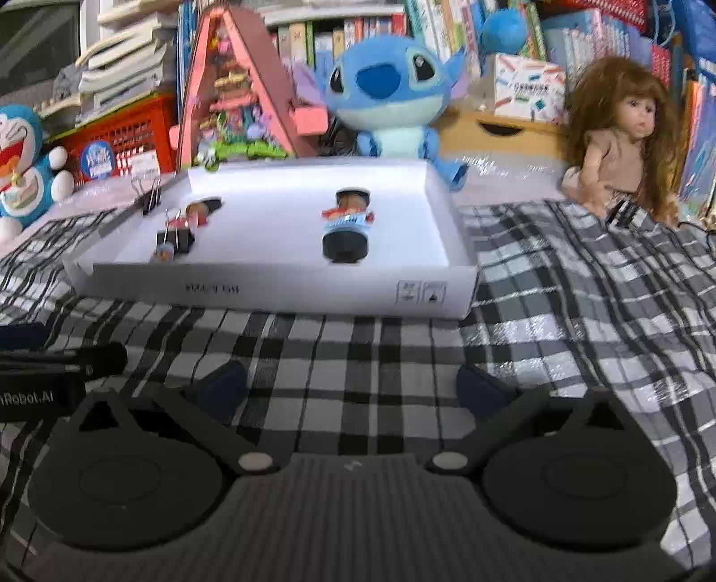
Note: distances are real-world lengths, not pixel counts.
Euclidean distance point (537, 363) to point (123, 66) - 64.3 centimeters.
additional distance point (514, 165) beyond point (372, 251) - 17.0 centimeters.
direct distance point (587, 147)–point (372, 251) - 36.3 centimeters.
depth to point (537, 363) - 15.5 centimeters.
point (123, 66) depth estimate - 35.0 centimeters.
